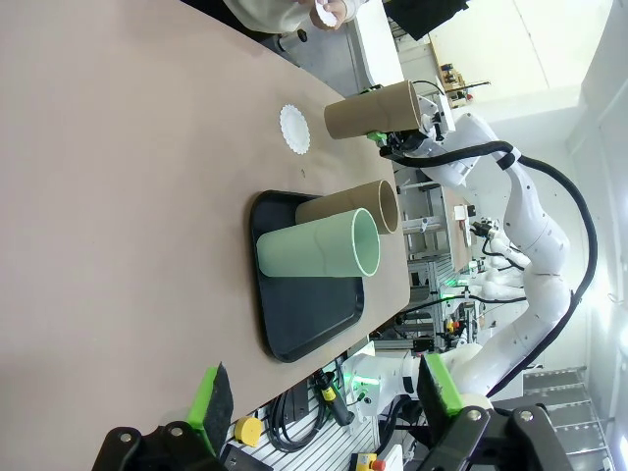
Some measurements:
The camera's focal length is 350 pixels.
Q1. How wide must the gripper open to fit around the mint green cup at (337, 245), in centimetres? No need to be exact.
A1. Roughly 7 centimetres.

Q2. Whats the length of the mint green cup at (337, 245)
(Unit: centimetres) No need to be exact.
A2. Estimated 17 centimetres.

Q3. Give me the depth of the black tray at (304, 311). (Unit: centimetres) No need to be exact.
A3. 58 centimetres from the camera.

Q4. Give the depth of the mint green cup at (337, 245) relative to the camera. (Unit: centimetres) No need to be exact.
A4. That's 42 centimetres.

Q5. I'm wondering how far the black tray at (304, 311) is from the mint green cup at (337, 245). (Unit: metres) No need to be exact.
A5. Roughly 0.20 metres in a straight line.

